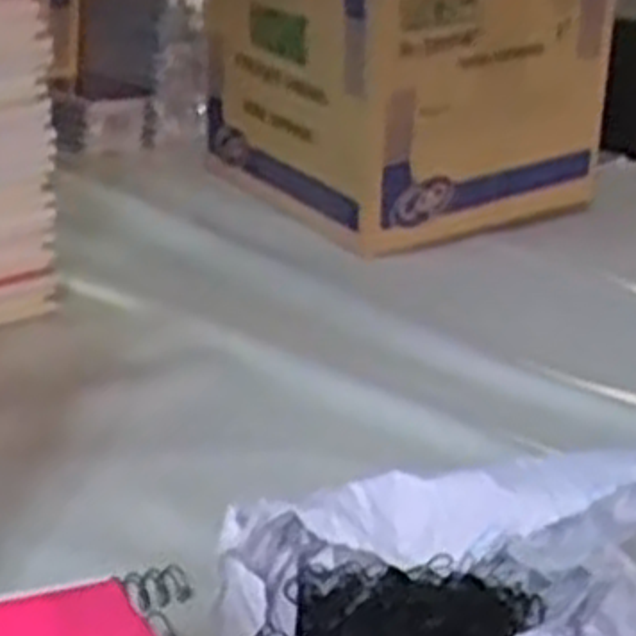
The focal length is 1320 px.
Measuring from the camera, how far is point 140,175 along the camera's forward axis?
5.087 ft

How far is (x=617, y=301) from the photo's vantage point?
1347 millimetres

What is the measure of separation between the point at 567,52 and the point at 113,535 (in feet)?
2.395

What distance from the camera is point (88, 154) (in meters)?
1.413

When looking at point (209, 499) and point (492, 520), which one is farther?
point (209, 499)

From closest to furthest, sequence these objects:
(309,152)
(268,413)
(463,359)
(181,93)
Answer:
(268,413)
(463,359)
(309,152)
(181,93)

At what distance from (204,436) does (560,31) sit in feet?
1.994

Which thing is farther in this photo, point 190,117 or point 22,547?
point 190,117

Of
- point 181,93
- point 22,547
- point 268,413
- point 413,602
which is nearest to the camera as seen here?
point 413,602

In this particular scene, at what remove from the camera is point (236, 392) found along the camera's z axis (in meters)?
0.932

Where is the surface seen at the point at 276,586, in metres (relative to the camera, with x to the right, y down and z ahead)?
(-0.018, 0.118, 0.574)

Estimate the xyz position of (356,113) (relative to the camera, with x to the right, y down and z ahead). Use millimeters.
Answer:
(33, -179, 1184)

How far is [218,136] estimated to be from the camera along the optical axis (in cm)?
140.6

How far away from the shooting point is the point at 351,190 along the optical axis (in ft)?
4.075

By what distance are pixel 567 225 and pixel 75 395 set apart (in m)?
0.631

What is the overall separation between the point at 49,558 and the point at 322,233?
620 millimetres

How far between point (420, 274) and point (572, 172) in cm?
20.5

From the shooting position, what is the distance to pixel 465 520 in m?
0.592

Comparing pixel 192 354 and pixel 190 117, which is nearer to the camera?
pixel 192 354

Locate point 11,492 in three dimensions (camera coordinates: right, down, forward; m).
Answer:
(-0.186, 0.105, 0.784)

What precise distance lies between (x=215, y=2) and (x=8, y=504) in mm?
710

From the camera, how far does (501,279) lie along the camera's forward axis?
1335 millimetres

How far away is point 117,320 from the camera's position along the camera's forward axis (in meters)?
1.037
